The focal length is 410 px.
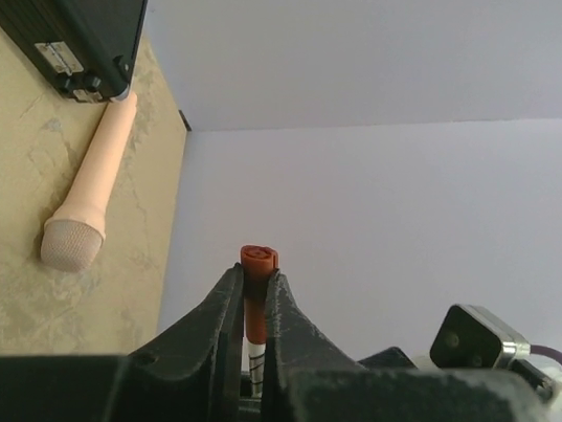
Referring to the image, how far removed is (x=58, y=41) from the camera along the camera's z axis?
1.027 ft

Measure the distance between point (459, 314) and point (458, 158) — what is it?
1.906 feet

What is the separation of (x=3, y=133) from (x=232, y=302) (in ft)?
0.95

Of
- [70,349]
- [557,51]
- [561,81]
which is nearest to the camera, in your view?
[70,349]

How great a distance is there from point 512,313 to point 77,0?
0.67m

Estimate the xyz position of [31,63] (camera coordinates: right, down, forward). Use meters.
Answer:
(-0.208, -0.123, 0.338)

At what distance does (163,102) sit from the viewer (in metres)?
0.65

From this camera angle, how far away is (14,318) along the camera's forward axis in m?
0.31

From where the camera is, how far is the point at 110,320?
0.47 m

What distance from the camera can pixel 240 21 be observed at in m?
0.60

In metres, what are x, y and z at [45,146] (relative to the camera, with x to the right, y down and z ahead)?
(-0.207, -0.057, 0.355)

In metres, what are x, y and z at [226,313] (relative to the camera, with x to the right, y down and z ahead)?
(-0.014, 0.026, 0.103)

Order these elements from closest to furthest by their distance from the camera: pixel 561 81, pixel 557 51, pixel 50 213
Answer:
pixel 50 213 < pixel 557 51 < pixel 561 81

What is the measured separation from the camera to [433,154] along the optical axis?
2.500 feet

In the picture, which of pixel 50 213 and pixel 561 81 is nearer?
pixel 50 213

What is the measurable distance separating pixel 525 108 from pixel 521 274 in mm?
319

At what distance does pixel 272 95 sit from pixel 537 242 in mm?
510

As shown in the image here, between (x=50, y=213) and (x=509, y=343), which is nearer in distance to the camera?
(x=509, y=343)

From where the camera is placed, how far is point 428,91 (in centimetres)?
72.0

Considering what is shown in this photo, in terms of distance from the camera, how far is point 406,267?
0.66m

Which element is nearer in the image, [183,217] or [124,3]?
[124,3]

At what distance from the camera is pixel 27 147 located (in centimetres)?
33.2

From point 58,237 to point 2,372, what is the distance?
0.33 metres
